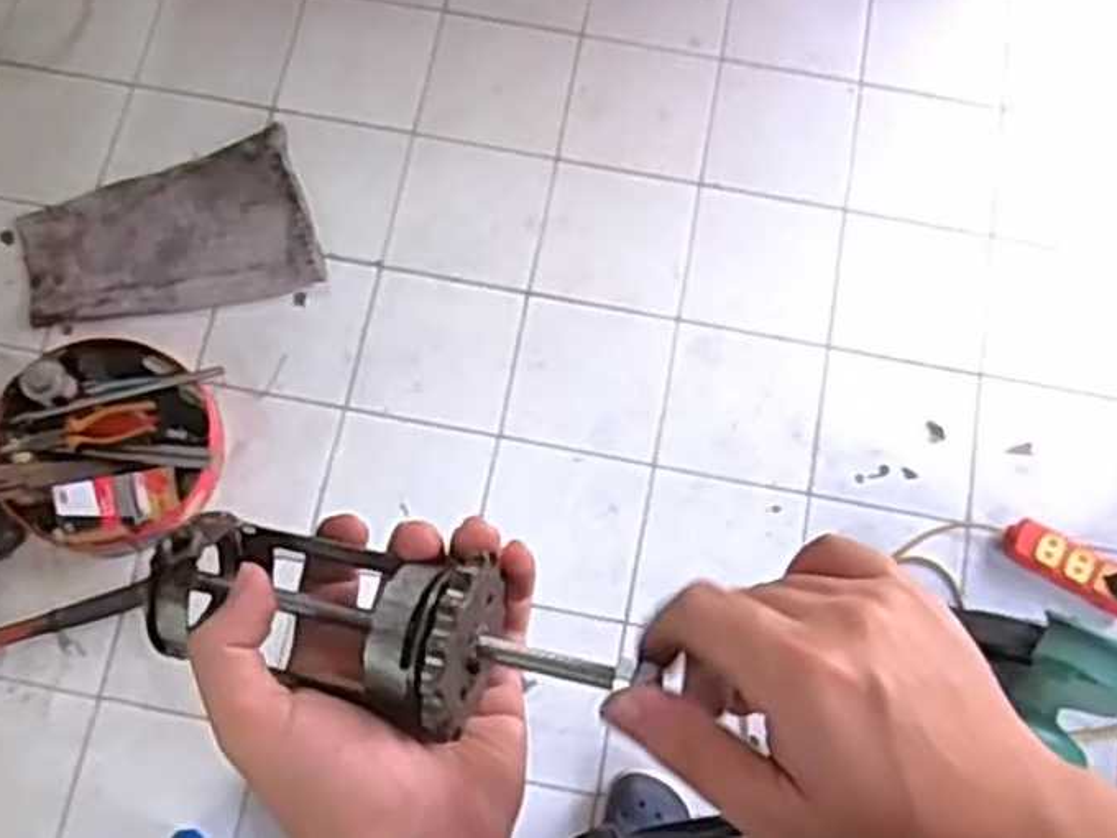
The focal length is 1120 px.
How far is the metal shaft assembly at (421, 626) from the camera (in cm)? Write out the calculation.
Edge pixels: (145, 590), (639, 674)
True size ≈ 15.7 cm
Apparent size = √((639 − 145)² + (674 − 590)²) = 501 px
Distance = focal length × true size ÷ apparent size = 1120 × 15.7 ÷ 501 = 35.1 cm
